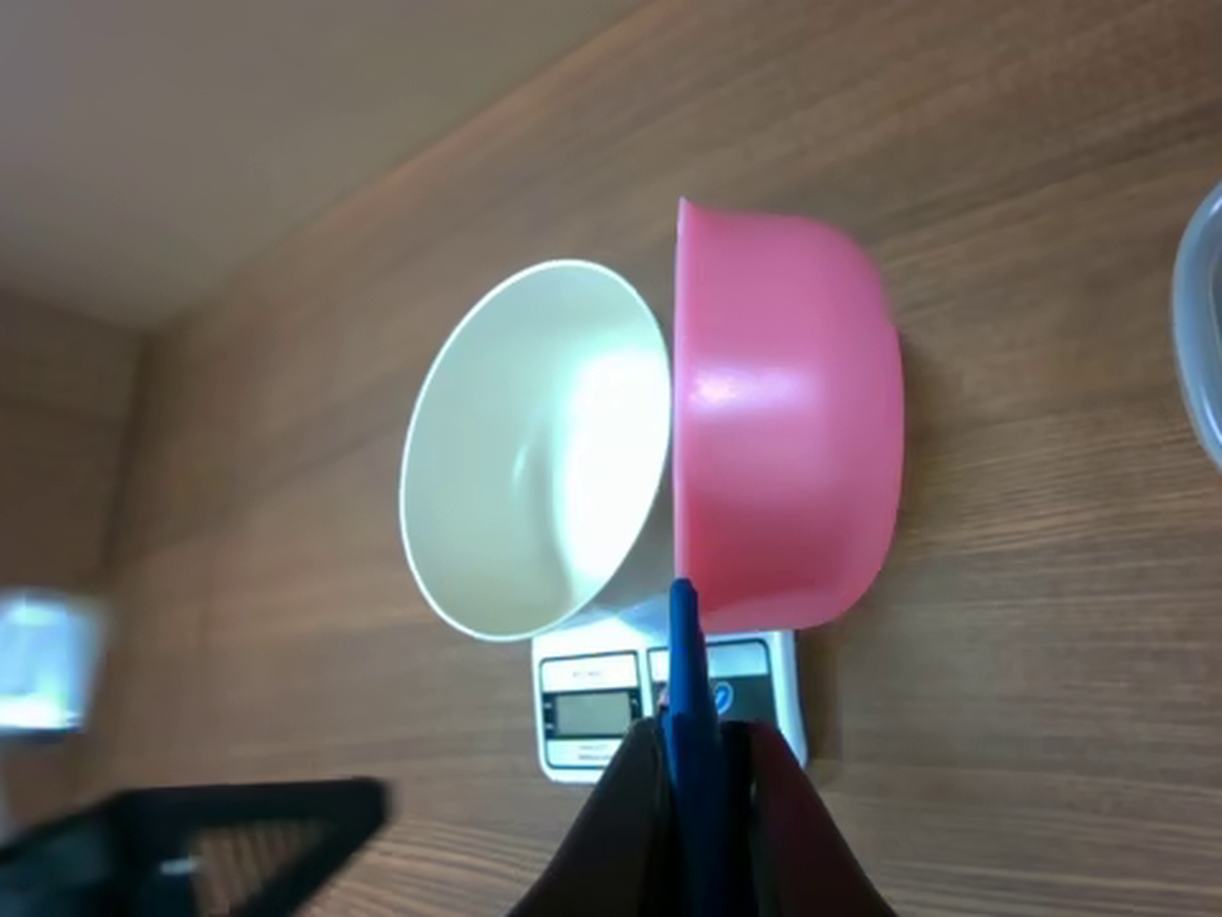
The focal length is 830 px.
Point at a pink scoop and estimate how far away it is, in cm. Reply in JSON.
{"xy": [787, 385], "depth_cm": 11.1}
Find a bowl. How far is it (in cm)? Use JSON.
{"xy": [540, 431], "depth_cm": 43.0}
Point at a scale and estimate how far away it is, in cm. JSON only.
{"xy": [602, 653], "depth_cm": 40.9}
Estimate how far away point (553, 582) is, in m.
0.40
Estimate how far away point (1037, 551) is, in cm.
32.0
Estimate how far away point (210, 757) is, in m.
0.66
